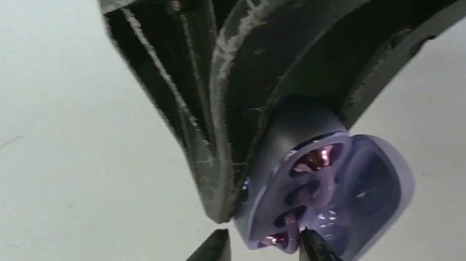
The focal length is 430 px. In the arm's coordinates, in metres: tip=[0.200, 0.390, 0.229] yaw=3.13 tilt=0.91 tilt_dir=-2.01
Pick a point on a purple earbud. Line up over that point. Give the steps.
Purple earbud: at (286, 239)
Where the gripper would land: (264, 237)
Gap right in the image ≈ 0.009 m
Gap up in the image ≈ -0.002 m
Image right, in the arm's axes = (cos(yaw), sin(yaw)) = (cos(3.13), sin(3.13)) = (-1.000, 0.012)
Image up, in the arm's axes = (-sin(yaw), cos(yaw)) = (-0.012, -1.000)
Move = gap right × image right + gap up × image up = 0.009 × (-1.000, 0.012) + (-0.002) × (-0.012, -1.000) = (-0.009, 0.002) m
Goal = tip + move = (0.200, 0.390) + (-0.009, 0.002) = (0.191, 0.392) m
Length of the move = √((-0.009)² + 0.002²) = 0.009 m
Lined up before the move (within 0.02 m)? 0.009 < 0.02, so yes
